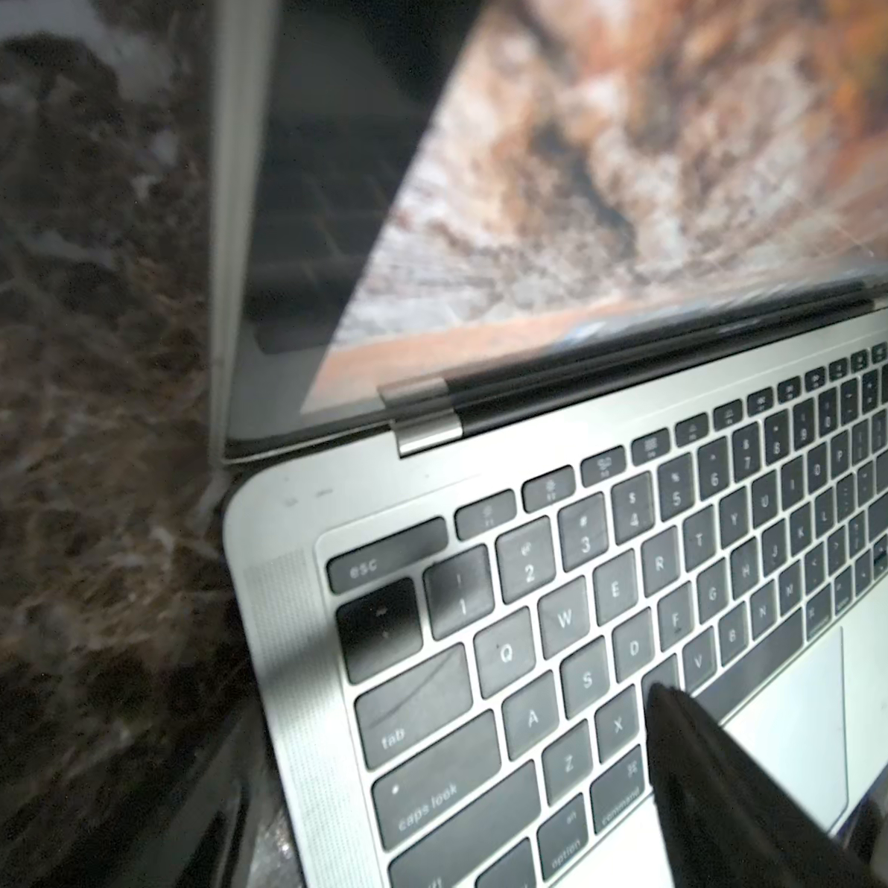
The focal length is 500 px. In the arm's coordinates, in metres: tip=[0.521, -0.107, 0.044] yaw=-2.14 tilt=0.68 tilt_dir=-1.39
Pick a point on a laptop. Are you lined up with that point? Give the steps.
Laptop: pixel (575, 492)
Where the gripper would land if lowered vertically: (425, 679)
Gap right in the image ≈ 0.044 m
Gap up in the image ≈ 0.034 m
Image right, in the arm's axes = (cos(yaw), sin(yaw)) = (cos(-2.14), sin(-2.14)) = (-0.539, -0.842)
Image up, in the arm's axes = (-sin(yaw), cos(yaw)) = (0.842, -0.539)
Move = gap right × image right + gap up × image up = 0.044 × (-0.539, -0.842) + 0.034 × (0.842, -0.539) = (0.005, -0.055) m
Goal = tip + move = (0.521, -0.107) + (0.005, -0.055) = (0.526, -0.162) m
Distance to move = √(0.005² + (-0.055)²) = 0.055 m
Lined up (within 0.02 m)? 0.055 ≥ 0.02, so no
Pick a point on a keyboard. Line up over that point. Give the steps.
Keyboard: pixel (670, 563)
Where the gripper would land if lowered vertically: (425, 679)
Gap right in the image ≈ 0.084 m
Gap up in the image ≈ 0.011 m
Image right, in the arm's axes = (cos(yaw), sin(yaw)) = (cos(-2.14), sin(-2.14)) = (-0.539, -0.842)
Image up, in the arm's axes = (-sin(yaw), cos(yaw)) = (0.842, -0.539)
Move = gap right × image right + gap up × image up = 0.084 × (-0.539, -0.842) + 0.011 × (0.842, -0.539) = (-0.036, -0.077) m
Goal = tip + move = (0.521, -0.107) + (-0.036, -0.077) = (0.485, -0.184) m
Distance to move = √((-0.036)² + (-0.077)²) = 0.085 m
Already lined up (within 0.02 m)? 0.085 ≥ 0.02, so no
